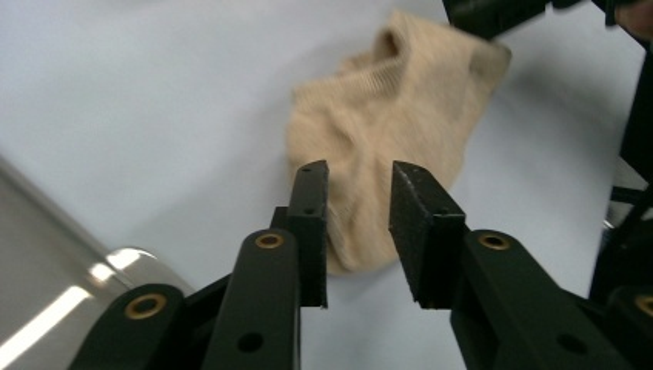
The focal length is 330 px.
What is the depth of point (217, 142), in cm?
13.7
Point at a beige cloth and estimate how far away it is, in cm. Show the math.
Location: (395, 111)
Endpoints: (294, 103), (454, 176)
Span in pixels = √((454 - 294)² + (176 - 103)²) = 176 px
Real span ≈ 8.2 cm
Depth = focal length · real span / span in pixels = 330 · 8.2 / 176 = 15.4 cm
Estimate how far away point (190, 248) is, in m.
0.117
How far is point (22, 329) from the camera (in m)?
0.093
